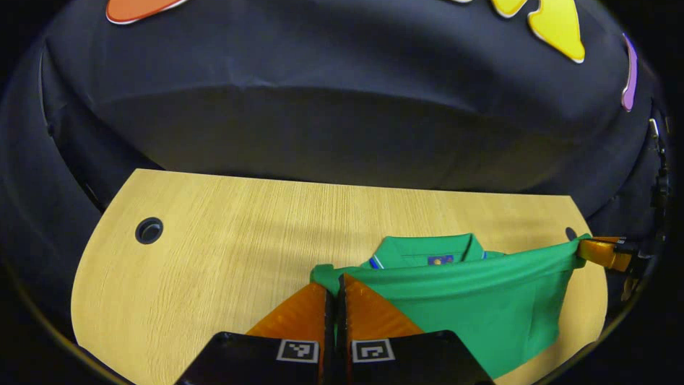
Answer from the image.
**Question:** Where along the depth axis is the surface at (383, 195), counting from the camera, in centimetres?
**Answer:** Roughly 34.3 centimetres.

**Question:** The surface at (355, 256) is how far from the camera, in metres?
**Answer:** Roughly 0.267 metres.

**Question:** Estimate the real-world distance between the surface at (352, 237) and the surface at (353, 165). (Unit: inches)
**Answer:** Roughly 4.5 inches.

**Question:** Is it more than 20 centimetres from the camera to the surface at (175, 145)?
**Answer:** Yes.

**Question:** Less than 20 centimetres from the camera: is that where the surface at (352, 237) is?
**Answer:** No.

